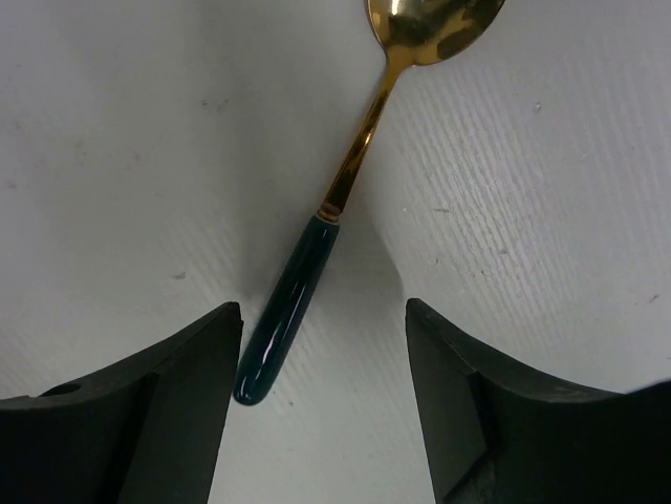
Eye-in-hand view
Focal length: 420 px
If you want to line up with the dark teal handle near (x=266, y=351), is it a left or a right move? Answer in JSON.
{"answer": "left"}
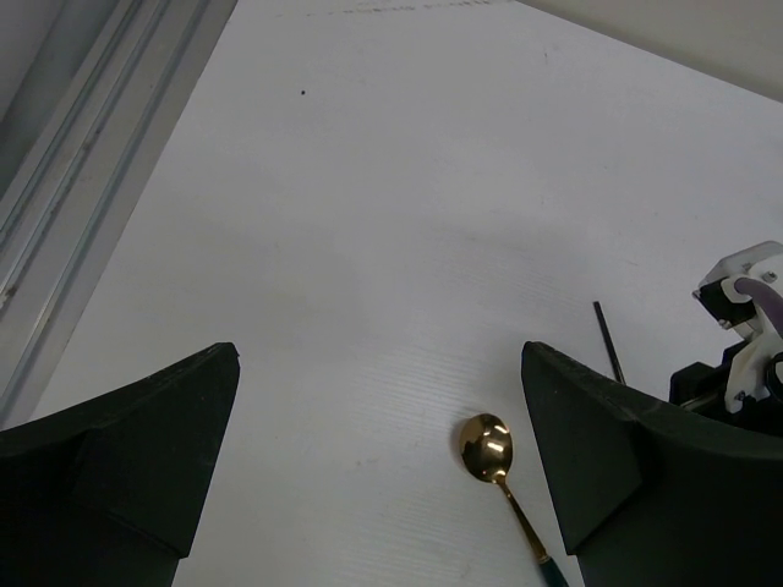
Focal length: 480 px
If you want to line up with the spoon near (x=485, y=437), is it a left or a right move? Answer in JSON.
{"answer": "right"}
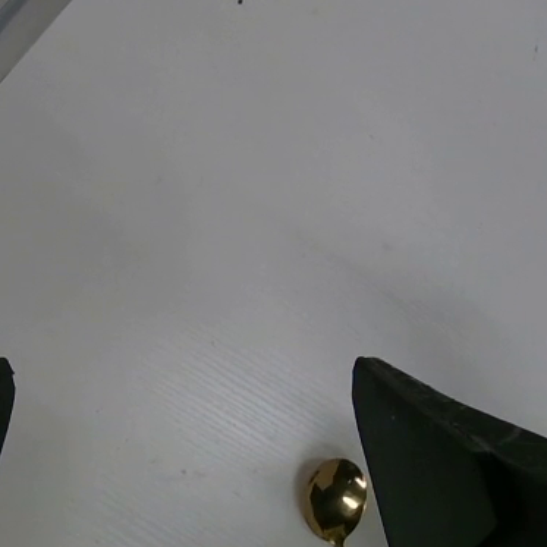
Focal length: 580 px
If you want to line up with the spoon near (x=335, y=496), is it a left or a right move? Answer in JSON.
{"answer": "right"}
